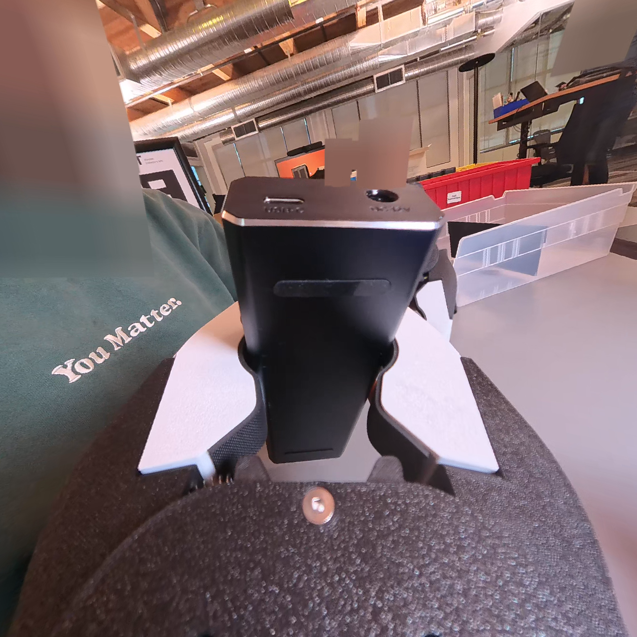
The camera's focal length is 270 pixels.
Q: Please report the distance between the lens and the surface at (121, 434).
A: Close to 6.6cm.
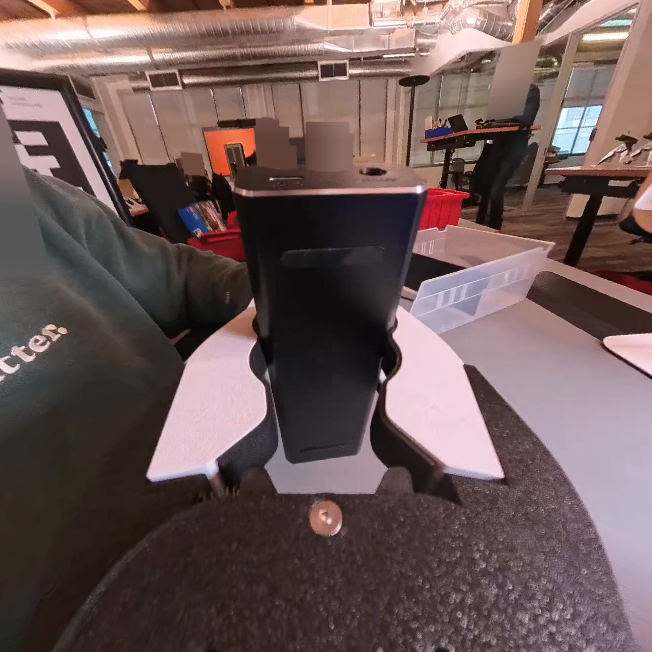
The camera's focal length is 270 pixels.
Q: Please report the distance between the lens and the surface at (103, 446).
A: Close to 21.4cm.
